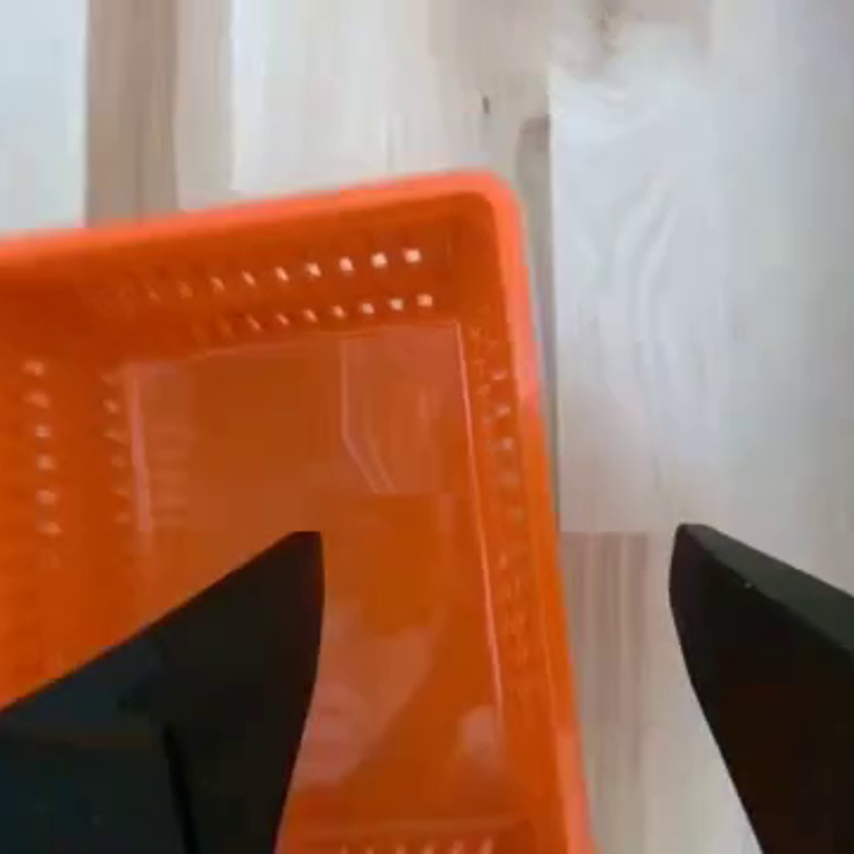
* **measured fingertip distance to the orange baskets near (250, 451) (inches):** 4.4
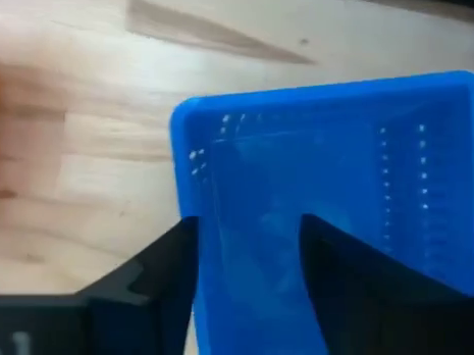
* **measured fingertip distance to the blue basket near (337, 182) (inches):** 3.8
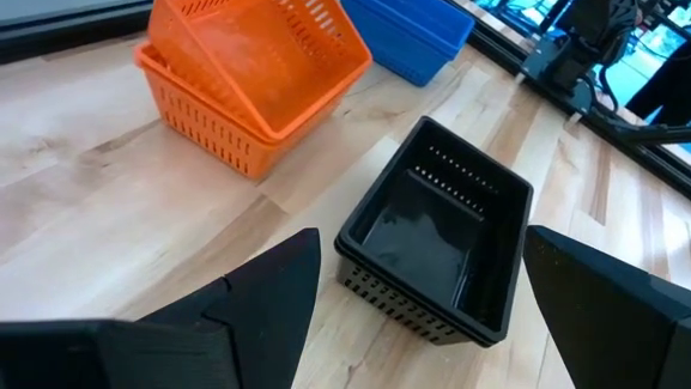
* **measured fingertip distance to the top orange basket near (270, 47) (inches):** 11.7
